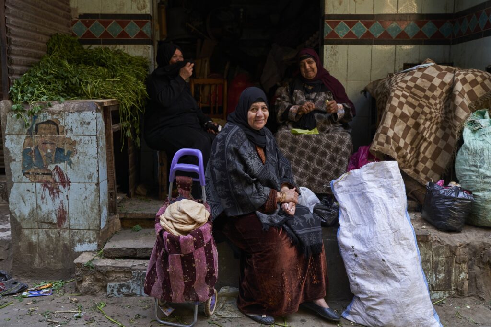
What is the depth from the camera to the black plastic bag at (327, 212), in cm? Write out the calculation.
Edge pixels: (325, 197), (325, 226)
True size parallel to the image plane ≈ 24.3 cm
Size in pixels = 226 - 197 = 29 px
Focal length ≈ 470 px
Distance from the camera = focal length × true size / size in pixels = 470 × 24.3 / 29 = 393.8 cm
